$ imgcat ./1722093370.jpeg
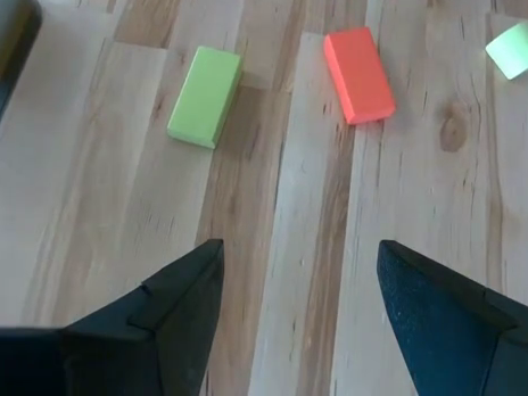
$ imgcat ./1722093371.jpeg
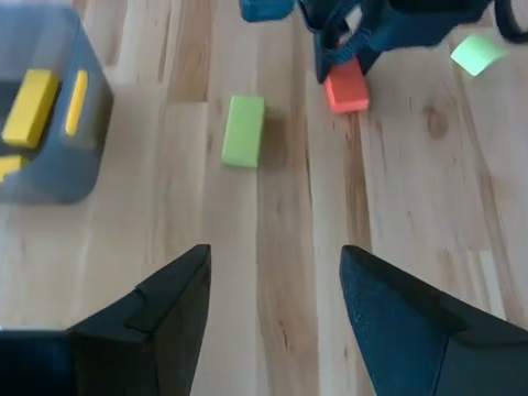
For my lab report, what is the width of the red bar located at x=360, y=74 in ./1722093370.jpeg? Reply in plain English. About 32 mm, judging by the image.
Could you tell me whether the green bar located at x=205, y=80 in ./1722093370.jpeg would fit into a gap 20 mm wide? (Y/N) N
